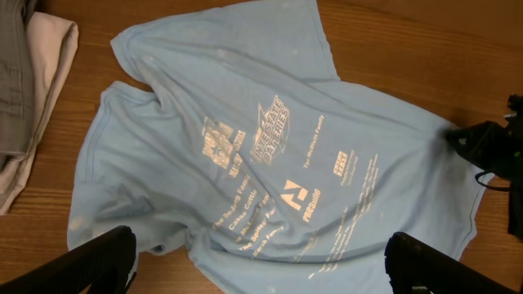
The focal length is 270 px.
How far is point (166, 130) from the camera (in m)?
0.391
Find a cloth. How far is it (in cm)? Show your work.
Location: (51, 31)
Edge pixels: (24, 185), (55, 17)
Apparent span = √((55 − 24)² + (185 − 17)²) = 171 px
Real span ≈ 22.1 cm
Distance = focal length × real span ÷ apparent span = 270 × 22.1 ÷ 171 = 34.9 cm
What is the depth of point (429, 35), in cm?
54.0
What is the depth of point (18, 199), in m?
0.341
